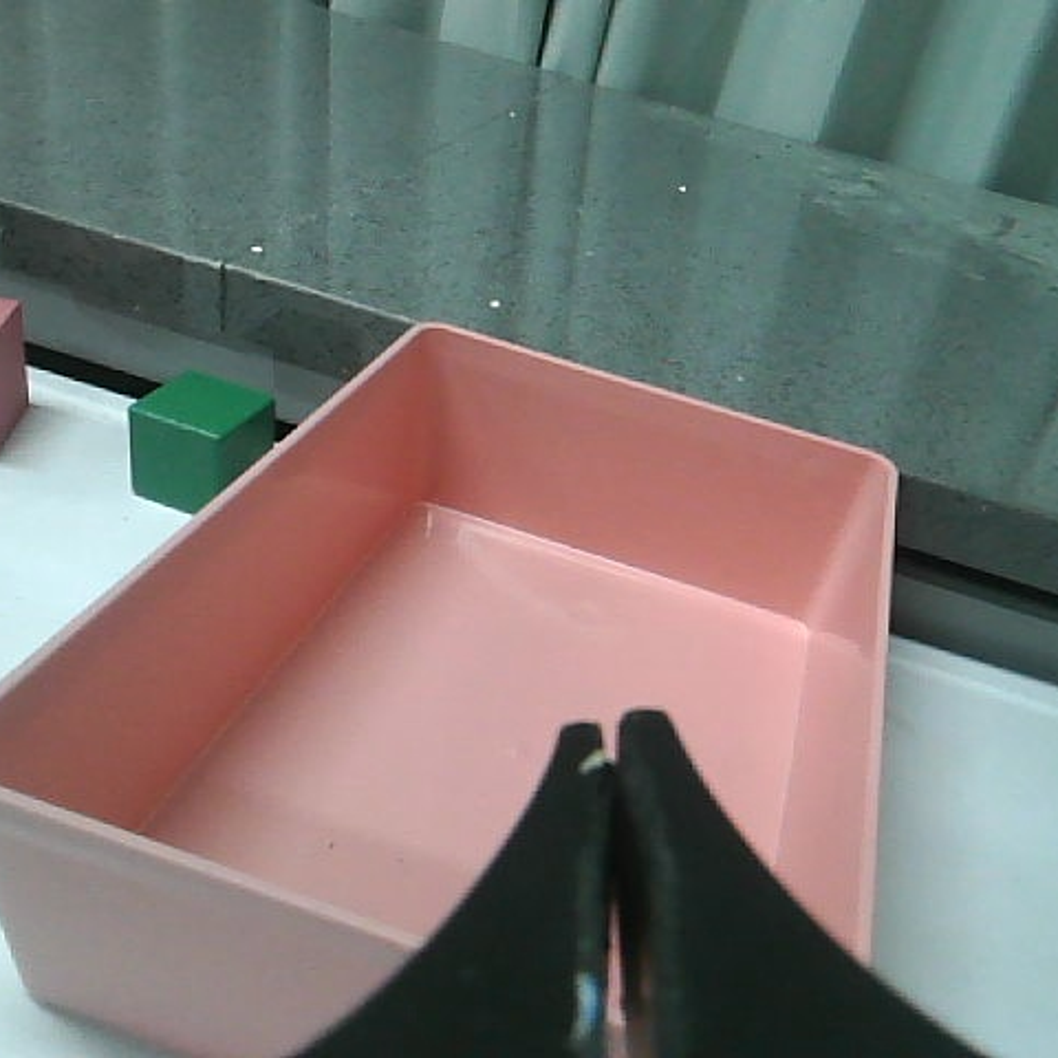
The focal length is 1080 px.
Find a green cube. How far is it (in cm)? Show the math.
Position in the image: (201, 428)
Opposite edges: (174, 505), (216, 379)
Span in pixels = sqrt((216 - 174)**2 + (505 - 379)**2) = 133 px
Actual span ~ 6.4 cm
Distance from the camera = focal length * actual span / span in pixels = 1080 * 6.4 / 133 = 52.0 cm
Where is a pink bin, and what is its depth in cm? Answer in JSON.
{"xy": [241, 787], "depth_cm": 39.4}
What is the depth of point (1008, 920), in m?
0.43
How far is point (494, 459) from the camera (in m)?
0.55
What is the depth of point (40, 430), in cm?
55.8
